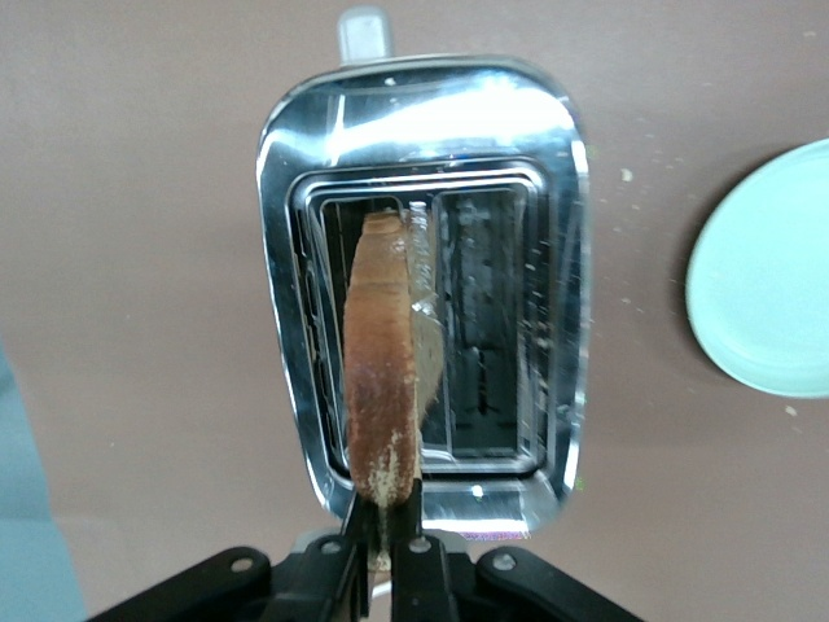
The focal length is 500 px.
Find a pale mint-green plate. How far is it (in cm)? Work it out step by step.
Position in the image: (758, 271)
Opposite edges: (757, 171), (757, 388)
Span in the image = 388 - 171 = 217 px
Physical span ≈ 17.3 cm
Distance from the camera = focal length × physical span / span in the image = 500 × 17.3 / 217 = 39.9 cm
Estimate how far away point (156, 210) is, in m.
0.423
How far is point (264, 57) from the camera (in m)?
0.377
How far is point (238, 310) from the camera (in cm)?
44.6
